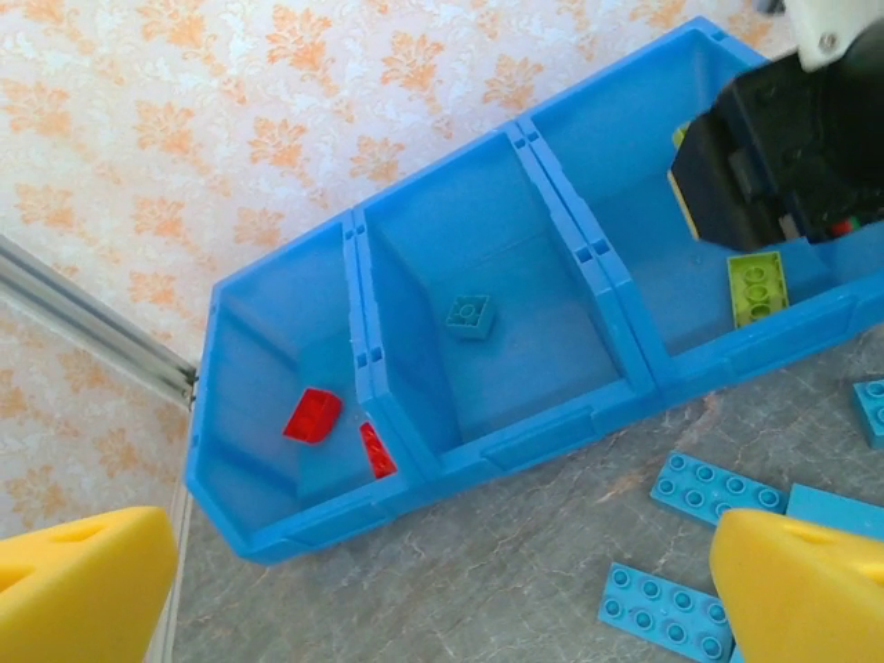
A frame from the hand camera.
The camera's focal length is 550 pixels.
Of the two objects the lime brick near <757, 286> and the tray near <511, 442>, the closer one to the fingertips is the tray.
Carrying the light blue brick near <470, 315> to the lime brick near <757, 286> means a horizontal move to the right in the frame.
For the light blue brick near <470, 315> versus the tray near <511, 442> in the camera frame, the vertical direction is up.
